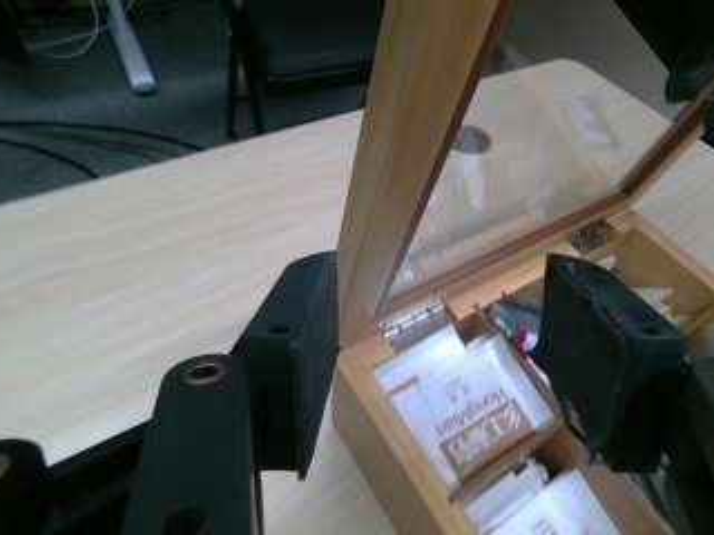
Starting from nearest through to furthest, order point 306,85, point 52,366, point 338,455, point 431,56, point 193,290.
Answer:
point 431,56
point 338,455
point 52,366
point 193,290
point 306,85

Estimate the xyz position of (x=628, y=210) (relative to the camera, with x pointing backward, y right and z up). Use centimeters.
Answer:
(-30.7, 18.1, 3.8)

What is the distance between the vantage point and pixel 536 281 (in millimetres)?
267

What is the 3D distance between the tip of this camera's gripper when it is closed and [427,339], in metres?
0.133

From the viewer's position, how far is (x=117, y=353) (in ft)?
1.012

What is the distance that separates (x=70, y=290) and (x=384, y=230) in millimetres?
263

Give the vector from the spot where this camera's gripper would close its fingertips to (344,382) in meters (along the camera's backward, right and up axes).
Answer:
(-0.116, -0.025, -0.046)

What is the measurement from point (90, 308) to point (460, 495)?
0.261m

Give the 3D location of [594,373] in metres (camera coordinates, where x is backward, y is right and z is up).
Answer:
(-0.078, 0.040, -0.018)

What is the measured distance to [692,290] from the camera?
0.278 metres

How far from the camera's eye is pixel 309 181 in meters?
0.419

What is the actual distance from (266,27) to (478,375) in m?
1.002

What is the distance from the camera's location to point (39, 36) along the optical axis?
1.742m

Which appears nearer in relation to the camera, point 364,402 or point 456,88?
point 456,88

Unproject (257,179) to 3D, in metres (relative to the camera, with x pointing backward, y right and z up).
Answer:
(-0.418, -0.082, 0.074)

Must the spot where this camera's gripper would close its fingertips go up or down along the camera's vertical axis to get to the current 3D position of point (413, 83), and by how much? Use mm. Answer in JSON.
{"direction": "up", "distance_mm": 53}

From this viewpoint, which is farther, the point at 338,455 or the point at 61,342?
the point at 61,342

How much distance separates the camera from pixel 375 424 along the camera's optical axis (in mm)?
211

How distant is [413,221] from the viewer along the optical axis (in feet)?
0.558

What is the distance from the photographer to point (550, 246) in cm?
27.9

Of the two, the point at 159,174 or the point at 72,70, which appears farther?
the point at 72,70

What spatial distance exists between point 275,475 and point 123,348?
0.410ft

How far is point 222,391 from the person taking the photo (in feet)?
0.214

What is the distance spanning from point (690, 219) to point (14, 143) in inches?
62.29

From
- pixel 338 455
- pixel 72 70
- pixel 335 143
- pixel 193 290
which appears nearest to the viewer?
pixel 338 455

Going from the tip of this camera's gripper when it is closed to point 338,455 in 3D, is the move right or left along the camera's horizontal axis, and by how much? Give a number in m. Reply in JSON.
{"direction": "left", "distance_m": 0.030}

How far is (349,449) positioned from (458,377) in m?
0.083
